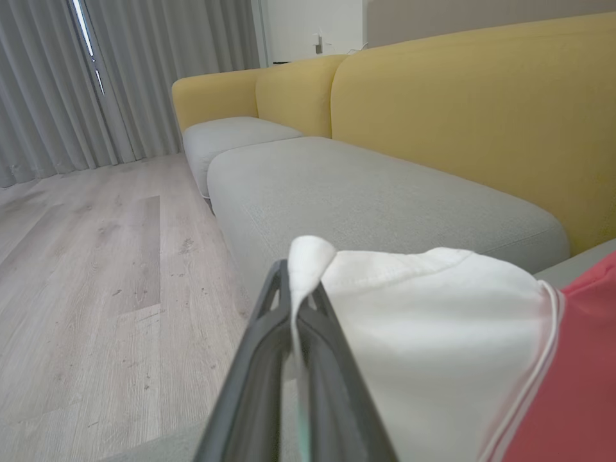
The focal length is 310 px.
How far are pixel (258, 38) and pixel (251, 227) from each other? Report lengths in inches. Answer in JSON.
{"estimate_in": 116.5}
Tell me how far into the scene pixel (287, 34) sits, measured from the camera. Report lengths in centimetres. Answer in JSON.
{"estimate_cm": 238.6}
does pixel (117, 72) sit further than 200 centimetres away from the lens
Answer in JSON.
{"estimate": true}
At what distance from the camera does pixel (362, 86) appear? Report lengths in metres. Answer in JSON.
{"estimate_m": 1.191}
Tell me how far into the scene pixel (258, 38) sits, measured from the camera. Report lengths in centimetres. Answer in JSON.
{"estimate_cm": 299.8}
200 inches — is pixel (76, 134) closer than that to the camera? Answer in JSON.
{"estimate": true}
